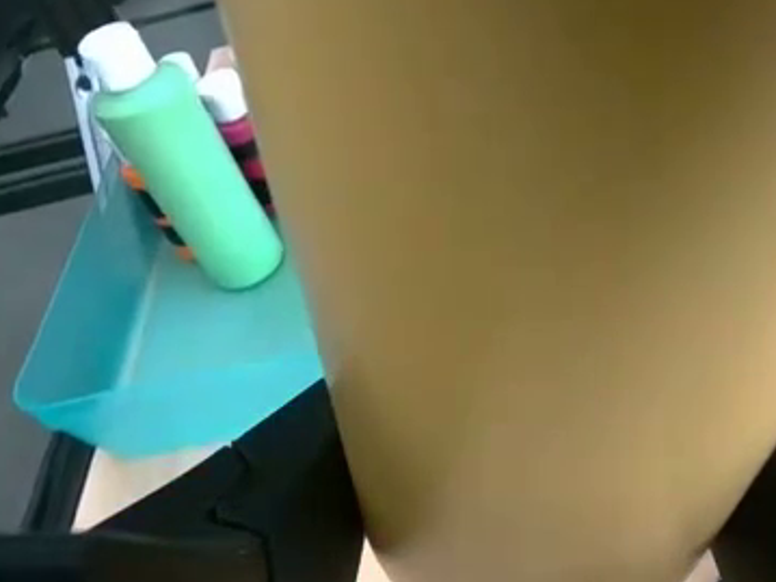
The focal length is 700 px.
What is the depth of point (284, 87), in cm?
4.7
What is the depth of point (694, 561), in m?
0.09
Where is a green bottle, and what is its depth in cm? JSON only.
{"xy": [145, 104], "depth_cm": 34.4}
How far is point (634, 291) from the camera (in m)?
0.05
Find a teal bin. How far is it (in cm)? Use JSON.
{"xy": [165, 360], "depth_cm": 41.2}
